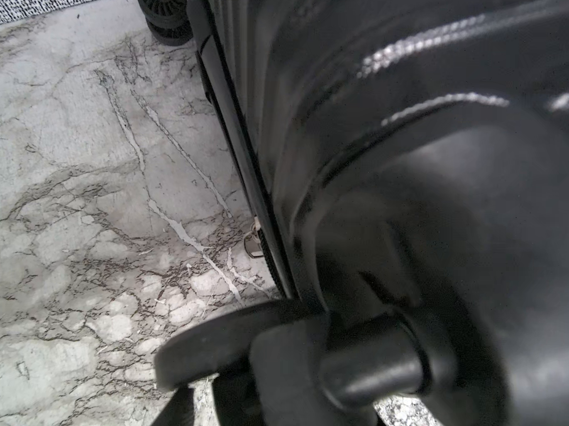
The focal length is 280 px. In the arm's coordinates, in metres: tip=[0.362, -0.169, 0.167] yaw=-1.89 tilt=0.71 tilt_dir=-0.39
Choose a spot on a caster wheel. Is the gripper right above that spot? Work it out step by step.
Caster wheel: at (304, 376)
Spot straight below the gripper: (248, 344)
Offset right in the picture ≈ 0.006 m
Offset up in the picture ≈ 0.014 m (as if seen from straight overhead; perspective puts the point's pixel below the landing spot)
Picture right, in the arm's axes = (cos(yaw), sin(yaw)) = (cos(-1.89), sin(-1.89)) = (-0.314, -0.949)
Picture up, in the arm's axes = (-sin(yaw), cos(yaw)) = (0.949, -0.314)
Move = offset right × picture right + offset up × picture up = 0.006 × (-0.314, -0.949) + 0.014 × (0.949, -0.314) = (0.011, -0.010) m
New position = tip + move = (0.362, -0.169) + (0.011, -0.010) = (0.373, -0.179) m
Distance to move = √(0.011² + (-0.010)²) = 0.015 m
Lined up (within 0.02 m)? 0.015 < 0.02, so yes
